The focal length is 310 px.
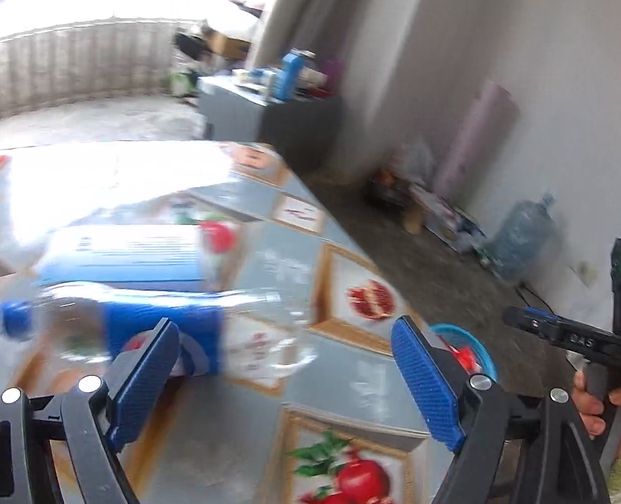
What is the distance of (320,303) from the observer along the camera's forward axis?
0.30 m

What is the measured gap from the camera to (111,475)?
3.8cm

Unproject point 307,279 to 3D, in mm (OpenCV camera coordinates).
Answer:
(-2, 28, 322)

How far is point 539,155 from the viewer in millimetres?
1226

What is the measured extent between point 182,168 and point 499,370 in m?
1.16

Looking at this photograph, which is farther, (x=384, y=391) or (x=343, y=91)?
(x=343, y=91)

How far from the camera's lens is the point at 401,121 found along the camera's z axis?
56.12 inches

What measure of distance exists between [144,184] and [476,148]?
157.3 centimetres

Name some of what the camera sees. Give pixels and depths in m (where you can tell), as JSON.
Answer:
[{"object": "pale blue box", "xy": [125, 258], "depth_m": 0.228}, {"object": "clear plastic bottle", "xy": [164, 308]}]

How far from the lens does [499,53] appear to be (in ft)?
3.87

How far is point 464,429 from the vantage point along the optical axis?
0.06 meters

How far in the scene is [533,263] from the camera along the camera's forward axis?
127.0 centimetres

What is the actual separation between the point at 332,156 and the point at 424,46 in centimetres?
76.1

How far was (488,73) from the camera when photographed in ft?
4.17

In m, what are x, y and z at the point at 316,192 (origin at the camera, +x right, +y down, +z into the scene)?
(0.029, -0.269, 1.379)

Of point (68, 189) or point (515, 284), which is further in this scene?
point (515, 284)

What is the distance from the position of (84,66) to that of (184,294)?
2204 mm

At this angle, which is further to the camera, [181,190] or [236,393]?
[181,190]
